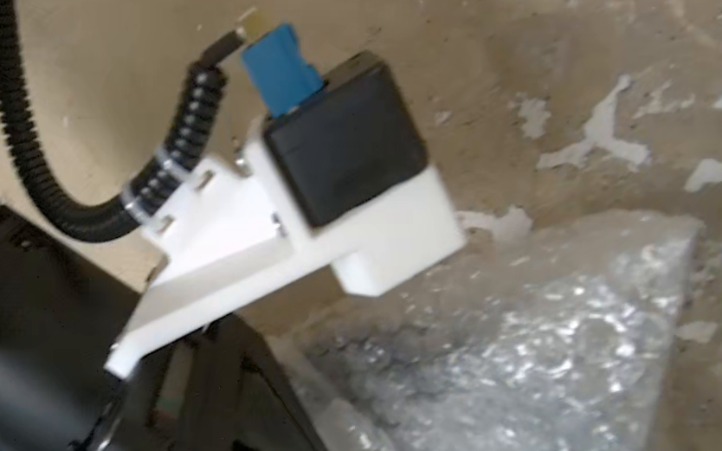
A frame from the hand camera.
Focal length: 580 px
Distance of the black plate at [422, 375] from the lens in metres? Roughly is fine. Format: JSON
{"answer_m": 0.19}
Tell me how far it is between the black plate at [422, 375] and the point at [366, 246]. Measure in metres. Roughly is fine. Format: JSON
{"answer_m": 0.06}
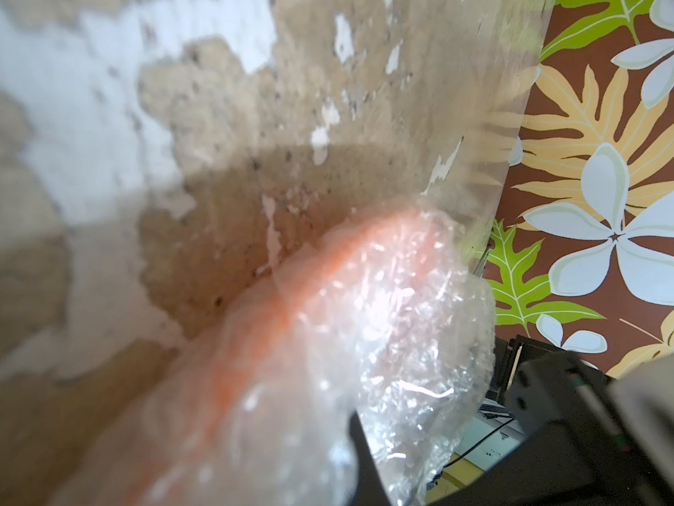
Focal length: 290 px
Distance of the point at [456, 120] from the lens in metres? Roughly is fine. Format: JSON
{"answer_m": 0.15}
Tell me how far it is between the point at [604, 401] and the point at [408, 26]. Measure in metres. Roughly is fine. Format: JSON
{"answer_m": 0.17}
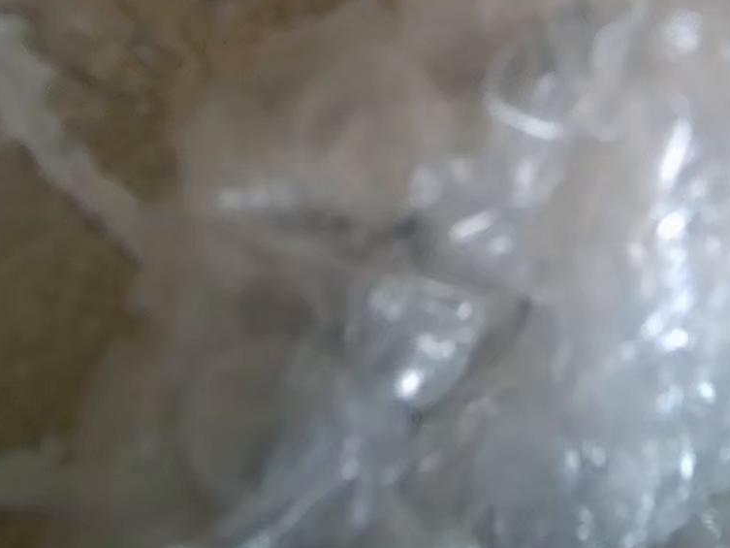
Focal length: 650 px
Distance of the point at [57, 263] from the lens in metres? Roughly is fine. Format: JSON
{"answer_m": 0.05}
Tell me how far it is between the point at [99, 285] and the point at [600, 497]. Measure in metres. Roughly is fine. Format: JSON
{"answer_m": 0.05}
